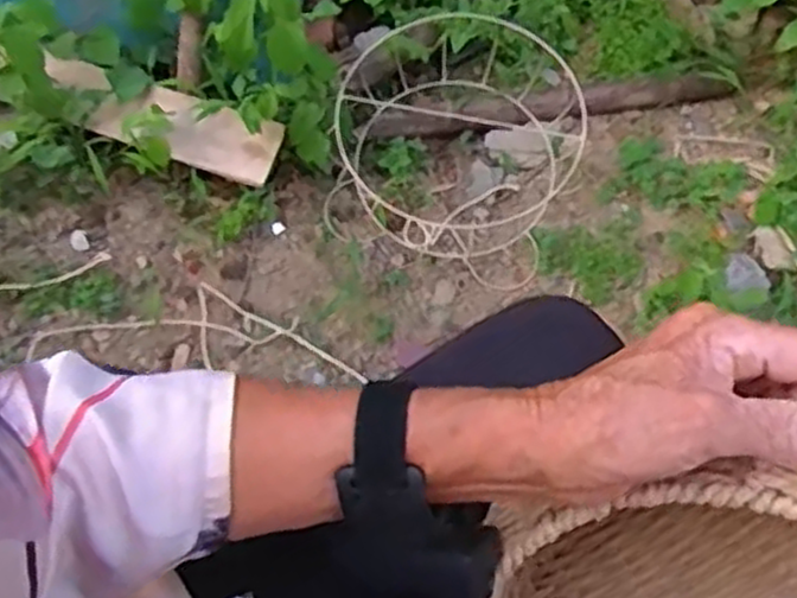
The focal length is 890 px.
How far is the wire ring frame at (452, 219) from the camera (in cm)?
108.4
